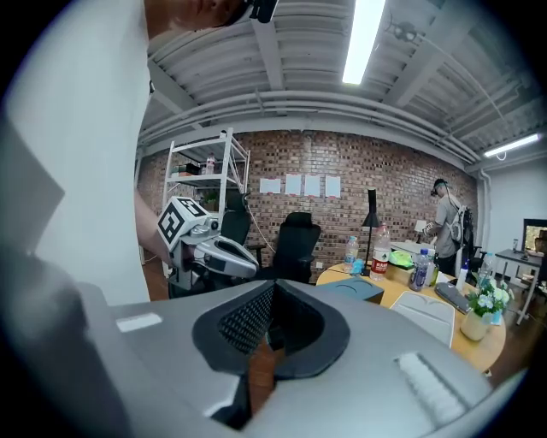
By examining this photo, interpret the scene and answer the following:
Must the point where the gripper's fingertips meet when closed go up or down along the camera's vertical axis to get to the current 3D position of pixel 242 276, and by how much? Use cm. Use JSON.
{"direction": "down", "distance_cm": 3.2}

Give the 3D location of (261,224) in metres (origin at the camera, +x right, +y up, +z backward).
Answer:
(-0.180, -0.104, -1.856)

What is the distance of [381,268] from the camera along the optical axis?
55.0cm

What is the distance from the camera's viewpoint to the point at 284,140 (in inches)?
69.28

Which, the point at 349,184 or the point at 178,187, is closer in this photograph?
the point at 349,184

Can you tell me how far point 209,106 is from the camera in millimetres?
1399

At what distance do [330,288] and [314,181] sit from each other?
154.6 centimetres

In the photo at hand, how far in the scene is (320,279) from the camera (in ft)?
2.095

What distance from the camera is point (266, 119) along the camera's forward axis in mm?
1772

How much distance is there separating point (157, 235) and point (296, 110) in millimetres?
2081

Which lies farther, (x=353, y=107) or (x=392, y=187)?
(x=392, y=187)

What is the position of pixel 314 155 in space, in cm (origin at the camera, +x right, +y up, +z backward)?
(56.6, 88.6, -170.1)

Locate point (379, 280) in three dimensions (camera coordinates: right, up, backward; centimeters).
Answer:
(57.3, -34.4, -55.3)

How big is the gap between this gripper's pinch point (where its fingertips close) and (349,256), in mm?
797

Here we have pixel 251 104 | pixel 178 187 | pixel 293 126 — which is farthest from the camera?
pixel 178 187

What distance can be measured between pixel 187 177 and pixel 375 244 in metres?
1.868

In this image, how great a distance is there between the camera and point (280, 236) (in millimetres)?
1563

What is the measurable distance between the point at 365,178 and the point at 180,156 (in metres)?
3.197

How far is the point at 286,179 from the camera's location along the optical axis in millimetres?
1777

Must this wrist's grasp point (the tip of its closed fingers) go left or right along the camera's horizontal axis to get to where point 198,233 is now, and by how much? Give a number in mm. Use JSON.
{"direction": "left", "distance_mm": 114}

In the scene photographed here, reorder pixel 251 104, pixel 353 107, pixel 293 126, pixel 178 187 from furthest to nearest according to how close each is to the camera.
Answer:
pixel 178 187 > pixel 293 126 > pixel 251 104 > pixel 353 107

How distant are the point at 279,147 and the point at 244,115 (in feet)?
2.818

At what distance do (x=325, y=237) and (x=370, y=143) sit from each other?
5.251 ft

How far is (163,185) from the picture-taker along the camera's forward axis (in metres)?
2.192

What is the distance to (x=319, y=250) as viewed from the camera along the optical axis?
68.54 inches

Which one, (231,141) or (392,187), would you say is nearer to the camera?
(231,141)

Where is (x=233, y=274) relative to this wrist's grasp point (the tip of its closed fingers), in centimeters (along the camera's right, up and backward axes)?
(-5.1, -2.8, -6.4)
